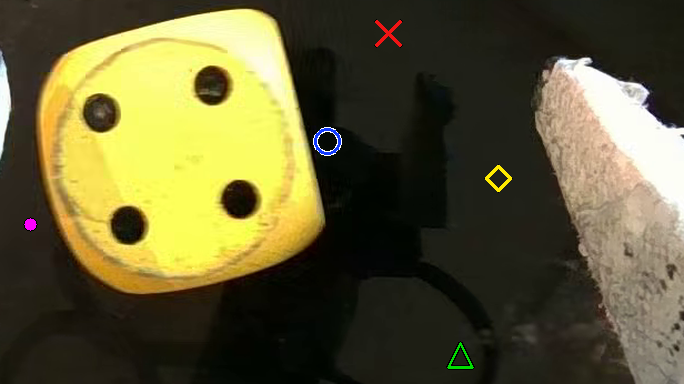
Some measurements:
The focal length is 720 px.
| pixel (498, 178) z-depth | 195 mm |
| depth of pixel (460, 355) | 199 mm |
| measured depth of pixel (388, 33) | 190 mm |
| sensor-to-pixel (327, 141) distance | 190 mm |
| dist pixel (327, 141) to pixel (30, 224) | 82 mm |
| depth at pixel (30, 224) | 182 mm |
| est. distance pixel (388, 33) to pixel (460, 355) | 86 mm |
